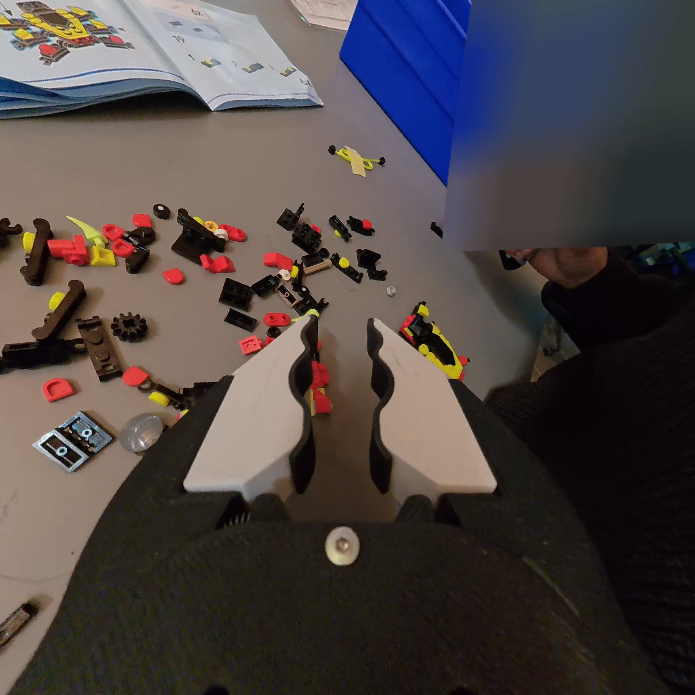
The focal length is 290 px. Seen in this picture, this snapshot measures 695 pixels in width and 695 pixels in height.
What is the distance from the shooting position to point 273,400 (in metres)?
0.085

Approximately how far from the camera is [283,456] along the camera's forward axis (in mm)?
69

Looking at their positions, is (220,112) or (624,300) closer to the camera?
(220,112)

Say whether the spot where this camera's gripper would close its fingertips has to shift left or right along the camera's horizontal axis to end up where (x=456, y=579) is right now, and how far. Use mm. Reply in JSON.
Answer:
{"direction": "right", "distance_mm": 17}

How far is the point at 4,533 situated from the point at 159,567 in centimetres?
9.5

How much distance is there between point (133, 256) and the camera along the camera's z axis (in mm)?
140

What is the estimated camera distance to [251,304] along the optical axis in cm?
17.3

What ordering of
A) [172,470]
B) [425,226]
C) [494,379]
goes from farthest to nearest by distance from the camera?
1. [425,226]
2. [494,379]
3. [172,470]

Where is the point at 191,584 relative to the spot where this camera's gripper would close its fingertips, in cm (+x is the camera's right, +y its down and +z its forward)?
(-2.4, 5.1, -10.7)

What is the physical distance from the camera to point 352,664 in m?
0.038

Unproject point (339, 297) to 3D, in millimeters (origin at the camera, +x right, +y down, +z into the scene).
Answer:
(-6, -37, 213)

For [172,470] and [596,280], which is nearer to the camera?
[172,470]

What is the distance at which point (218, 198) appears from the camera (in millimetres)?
188

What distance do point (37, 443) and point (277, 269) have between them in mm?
139

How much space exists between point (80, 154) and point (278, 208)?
107mm

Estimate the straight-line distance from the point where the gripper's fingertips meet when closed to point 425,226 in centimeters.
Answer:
22.1

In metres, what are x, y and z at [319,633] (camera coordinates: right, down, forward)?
(-0.004, 0.040, 0.041)

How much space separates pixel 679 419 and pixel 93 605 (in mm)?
247

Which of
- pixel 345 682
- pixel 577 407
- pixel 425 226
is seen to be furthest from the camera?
pixel 425 226

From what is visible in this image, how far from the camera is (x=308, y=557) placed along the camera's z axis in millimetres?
49

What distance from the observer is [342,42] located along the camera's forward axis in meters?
0.341

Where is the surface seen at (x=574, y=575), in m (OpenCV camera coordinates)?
(0.039, 0.039, 0.050)

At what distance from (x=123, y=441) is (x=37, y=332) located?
0.172 feet

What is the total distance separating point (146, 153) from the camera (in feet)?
0.564

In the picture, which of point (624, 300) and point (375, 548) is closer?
point (375, 548)

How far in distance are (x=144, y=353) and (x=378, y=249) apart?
0.195 m

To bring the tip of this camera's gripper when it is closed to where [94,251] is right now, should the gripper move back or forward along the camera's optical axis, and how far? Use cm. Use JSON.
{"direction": "back", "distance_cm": 1.9}
